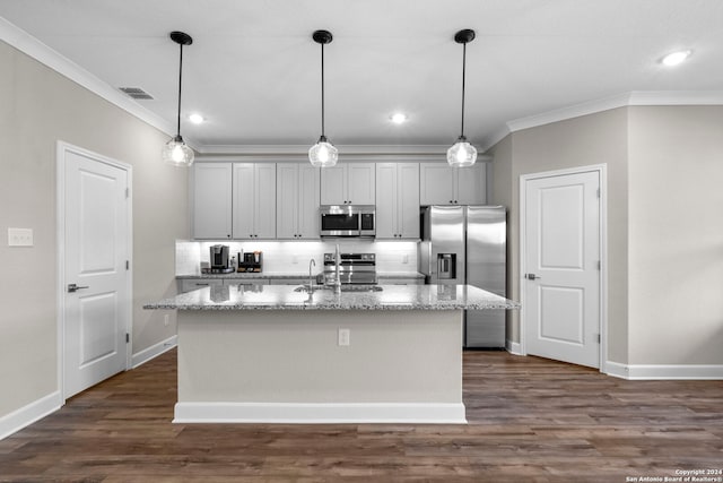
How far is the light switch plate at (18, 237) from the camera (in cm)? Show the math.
Endpoints: (7, 237), (33, 237)
Real size ≈ 17.5 cm
Size in pixels = 33 - 7 = 26 px
Focal length ≈ 370 px
Distance from the camera = focal length × real size / size in pixels = 370 × 17.5 / 26 = 249.0 cm
